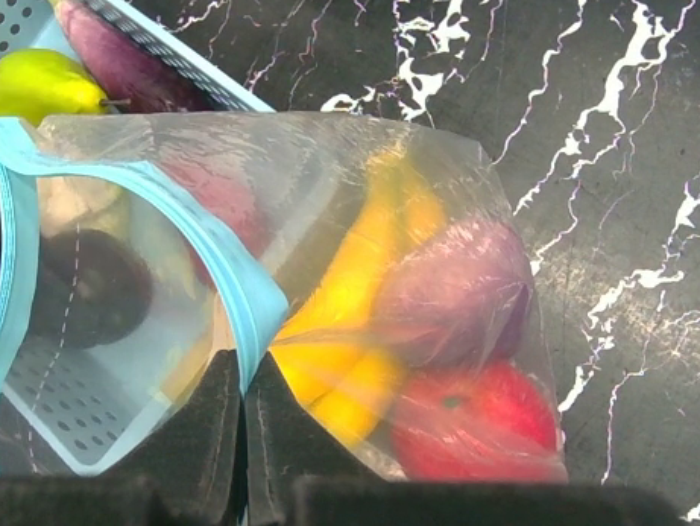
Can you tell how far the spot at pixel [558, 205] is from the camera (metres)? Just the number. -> 0.378
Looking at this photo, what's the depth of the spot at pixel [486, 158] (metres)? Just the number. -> 0.387
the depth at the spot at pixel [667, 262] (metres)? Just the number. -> 0.364
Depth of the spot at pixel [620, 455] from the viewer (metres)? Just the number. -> 0.355
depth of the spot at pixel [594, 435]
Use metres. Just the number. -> 0.359
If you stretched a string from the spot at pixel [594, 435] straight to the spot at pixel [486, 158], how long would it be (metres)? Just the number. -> 0.158
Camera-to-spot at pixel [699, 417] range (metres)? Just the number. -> 0.351
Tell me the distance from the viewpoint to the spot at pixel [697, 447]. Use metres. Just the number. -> 0.350
